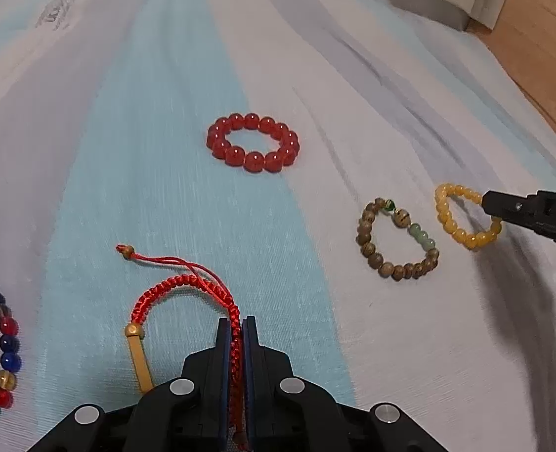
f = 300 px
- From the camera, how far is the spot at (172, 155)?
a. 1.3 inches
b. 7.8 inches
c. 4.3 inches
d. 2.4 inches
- b.
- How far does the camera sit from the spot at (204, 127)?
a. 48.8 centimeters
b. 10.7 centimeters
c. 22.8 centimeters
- c.
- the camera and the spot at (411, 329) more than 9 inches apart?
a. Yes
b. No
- b.
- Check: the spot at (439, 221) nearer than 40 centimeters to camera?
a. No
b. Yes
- b.
